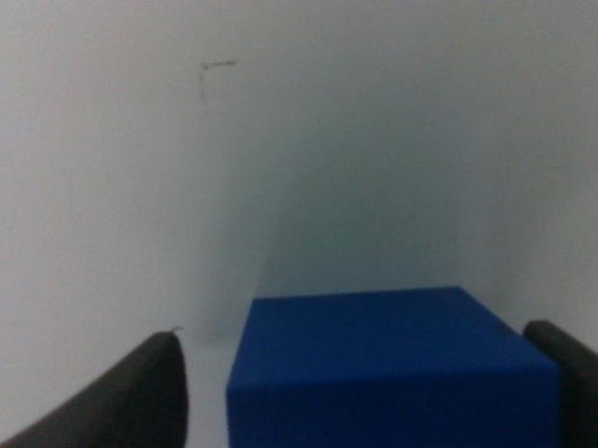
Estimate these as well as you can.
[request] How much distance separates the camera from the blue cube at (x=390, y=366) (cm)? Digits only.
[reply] 10.0
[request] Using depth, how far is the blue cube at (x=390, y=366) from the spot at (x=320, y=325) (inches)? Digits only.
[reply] 1.0
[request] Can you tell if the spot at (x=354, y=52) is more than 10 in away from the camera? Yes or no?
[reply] No.
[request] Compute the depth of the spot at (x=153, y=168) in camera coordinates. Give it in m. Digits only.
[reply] 0.137
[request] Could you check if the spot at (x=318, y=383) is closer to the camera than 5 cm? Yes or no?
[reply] No.
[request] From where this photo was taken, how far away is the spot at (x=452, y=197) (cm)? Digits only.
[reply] 13.9
